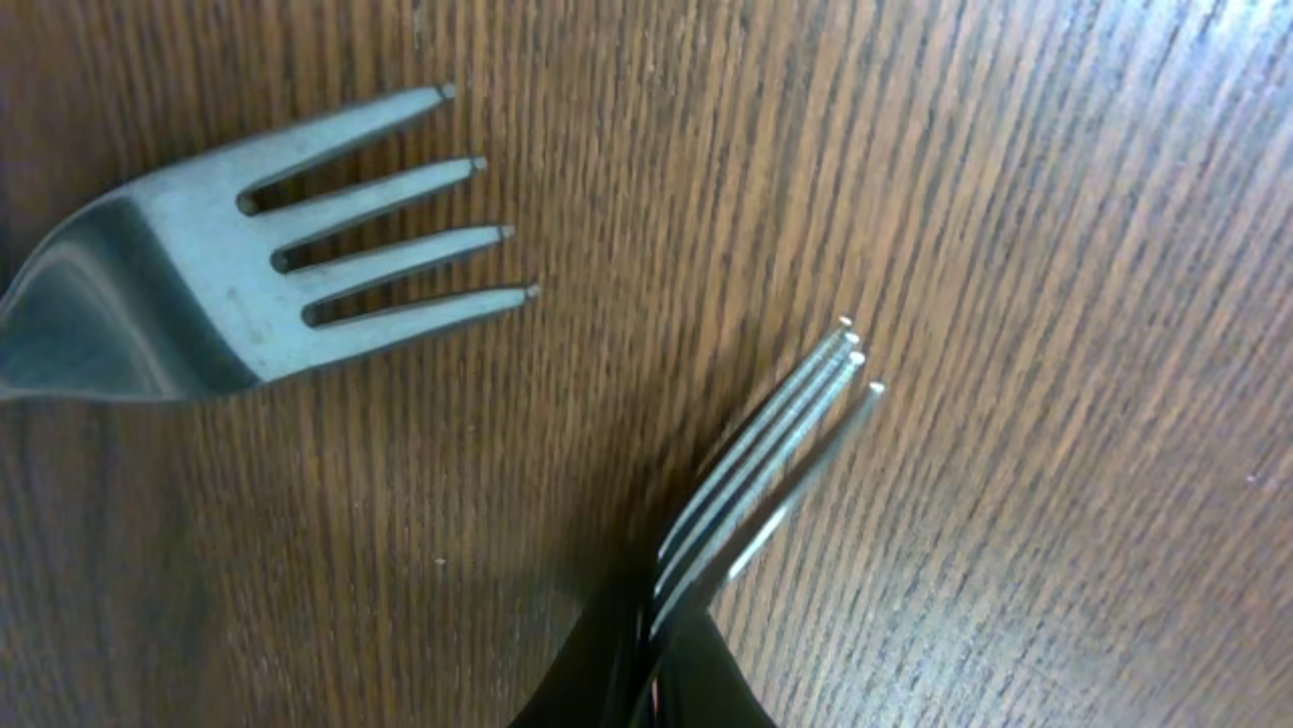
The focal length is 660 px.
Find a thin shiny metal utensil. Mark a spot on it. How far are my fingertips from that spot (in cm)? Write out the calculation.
Where the fingertips would meet: at (639, 602), depth ≈ 9.5 cm
Thin shiny metal utensil: at (154, 312), depth ≈ 7.5 cm
Ahead = object depth - fingertip depth = 7.5 - 9.5 = -2.0 cm
Right of the fingertips ≈ -5.6 cm
Down from the fingertips ≈ -4.1 cm
Distance = sqrt(ahead^2 + right^2 + down^2) = sqrt((-2.0)^2 + (-5.6)^2 + (-4.1)^2) = 7.2 cm
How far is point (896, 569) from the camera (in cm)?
9.3
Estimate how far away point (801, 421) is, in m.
0.083
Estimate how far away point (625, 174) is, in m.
0.072
